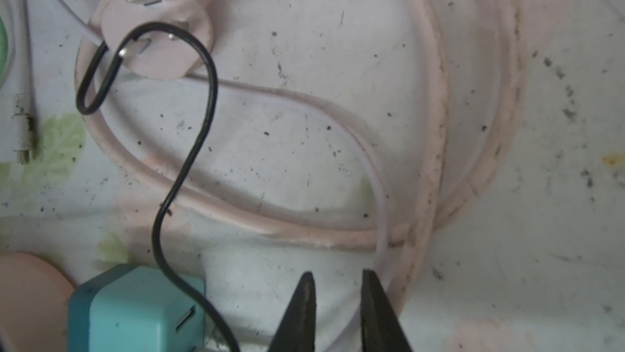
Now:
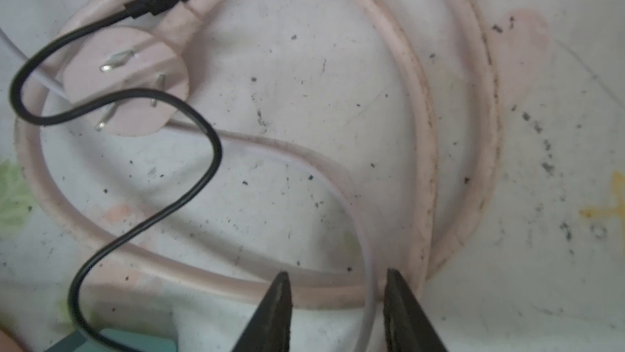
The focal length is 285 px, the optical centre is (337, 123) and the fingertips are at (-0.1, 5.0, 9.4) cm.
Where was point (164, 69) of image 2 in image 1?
[187, 12]
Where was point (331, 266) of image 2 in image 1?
[348, 212]
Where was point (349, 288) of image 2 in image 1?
[364, 233]
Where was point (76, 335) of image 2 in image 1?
[117, 267]
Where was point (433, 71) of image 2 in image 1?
[451, 19]
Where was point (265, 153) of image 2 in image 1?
[284, 104]
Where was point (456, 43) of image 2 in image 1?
out of view
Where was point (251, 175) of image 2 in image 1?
[272, 126]
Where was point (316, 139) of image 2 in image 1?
[334, 91]
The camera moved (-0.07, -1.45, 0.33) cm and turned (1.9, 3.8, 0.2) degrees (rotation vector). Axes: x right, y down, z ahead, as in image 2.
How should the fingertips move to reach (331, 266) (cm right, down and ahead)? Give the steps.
Match in image 1: (348, 212)
Lens distortion: small, but non-square pixels can throw off triangulation
Estimated depth ≈ 11.2 cm
Right of the camera ≈ -0.2 cm
Down from the camera ≈ 5.2 cm
Offset = (right, down, depth) - fingertips = (-0.2, 5.2, 11.2) - (-0.1, 5.0, 9.4) = (-0.1, 0.2, 1.8) cm
Between the fingers? no
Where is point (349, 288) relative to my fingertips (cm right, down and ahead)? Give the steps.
Match in image 1: (364, 233)
Lens distortion: small, but non-square pixels can throw off triangulation
Estimated depth ≈ 10.9 cm
Right of the camera ≈ 0.4 cm
Down from the camera ≈ 5.9 cm
Offset = (right, down, depth) - fingertips = (0.4, 5.9, 10.9) - (-0.1, 5.0, 9.4) = (0.5, 0.9, 1.5) cm
Between the fingers? maybe
